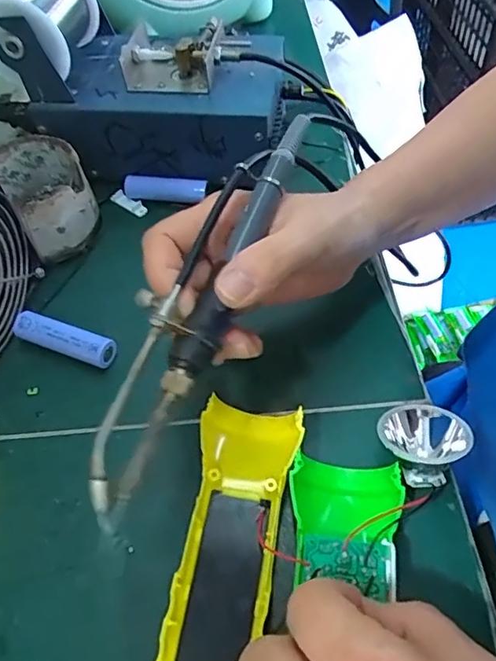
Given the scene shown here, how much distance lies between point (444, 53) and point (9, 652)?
1.374 metres

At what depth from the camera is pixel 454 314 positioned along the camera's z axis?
1.092 meters

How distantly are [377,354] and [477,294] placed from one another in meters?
0.883

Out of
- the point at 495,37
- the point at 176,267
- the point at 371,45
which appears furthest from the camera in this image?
the point at 495,37

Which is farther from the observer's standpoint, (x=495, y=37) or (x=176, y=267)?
(x=495, y=37)

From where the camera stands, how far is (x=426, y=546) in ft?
0.848

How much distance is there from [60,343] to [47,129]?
0.564 feet

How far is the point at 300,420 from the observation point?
0.883 feet

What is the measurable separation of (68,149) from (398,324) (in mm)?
253

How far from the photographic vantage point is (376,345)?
1.063 ft

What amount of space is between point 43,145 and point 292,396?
0.842 ft

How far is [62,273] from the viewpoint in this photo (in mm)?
370

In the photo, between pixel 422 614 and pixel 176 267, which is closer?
pixel 422 614

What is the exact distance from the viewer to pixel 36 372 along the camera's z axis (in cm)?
32.5

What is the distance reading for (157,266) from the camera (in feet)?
0.768

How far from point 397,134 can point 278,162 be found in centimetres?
62.3

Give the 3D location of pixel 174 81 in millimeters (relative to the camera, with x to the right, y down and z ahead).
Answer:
(-55, -185, 375)

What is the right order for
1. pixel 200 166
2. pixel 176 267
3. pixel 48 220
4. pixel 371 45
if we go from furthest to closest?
pixel 371 45, pixel 200 166, pixel 48 220, pixel 176 267

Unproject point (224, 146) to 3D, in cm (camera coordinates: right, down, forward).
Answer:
(-1.7, -13.4, 37.2)

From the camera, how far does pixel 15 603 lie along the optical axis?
0.830 ft

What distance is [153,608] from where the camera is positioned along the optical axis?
0.247 meters

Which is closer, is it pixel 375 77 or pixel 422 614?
pixel 422 614

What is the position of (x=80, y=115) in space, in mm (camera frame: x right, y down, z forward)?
(-121, -156, 367)
